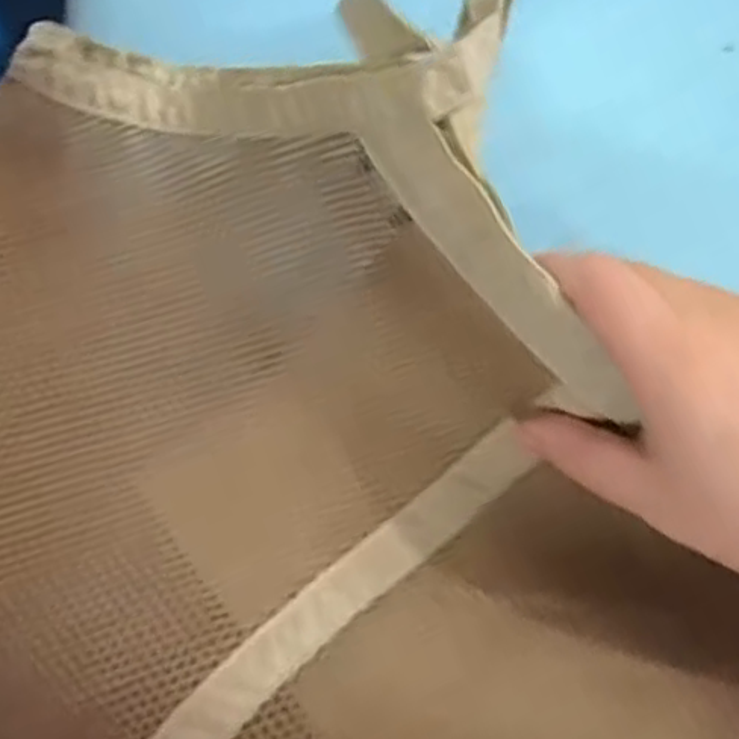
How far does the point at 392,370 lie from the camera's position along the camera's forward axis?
13.78 inches

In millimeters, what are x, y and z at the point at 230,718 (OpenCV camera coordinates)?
(-43, 111, 316)

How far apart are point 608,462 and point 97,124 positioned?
9.29 inches

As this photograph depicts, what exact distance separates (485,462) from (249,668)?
0.357 ft

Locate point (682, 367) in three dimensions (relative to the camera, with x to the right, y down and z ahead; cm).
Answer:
(9.2, -0.1, 25.8)

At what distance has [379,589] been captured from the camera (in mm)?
331

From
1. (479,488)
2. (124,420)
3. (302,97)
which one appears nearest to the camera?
(302,97)

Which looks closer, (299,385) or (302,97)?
(302,97)

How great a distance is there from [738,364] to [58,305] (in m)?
0.260

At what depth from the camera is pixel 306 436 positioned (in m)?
0.356

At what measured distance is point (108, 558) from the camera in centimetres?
38.4

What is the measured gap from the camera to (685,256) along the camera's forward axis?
0.381 metres

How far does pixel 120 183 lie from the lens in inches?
14.65

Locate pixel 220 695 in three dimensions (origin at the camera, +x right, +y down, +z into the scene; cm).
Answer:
(-4.7, 10.4, 31.8)

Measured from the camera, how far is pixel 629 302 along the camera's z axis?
0.877 feet

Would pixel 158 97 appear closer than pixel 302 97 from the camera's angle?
No

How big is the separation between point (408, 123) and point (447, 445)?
12.8 centimetres

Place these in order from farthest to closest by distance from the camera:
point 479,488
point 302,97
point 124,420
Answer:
point 124,420 > point 479,488 > point 302,97

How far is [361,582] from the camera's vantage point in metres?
0.333

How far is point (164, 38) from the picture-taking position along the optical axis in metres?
0.473

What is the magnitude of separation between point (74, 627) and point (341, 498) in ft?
0.377

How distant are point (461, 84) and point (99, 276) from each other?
180 mm
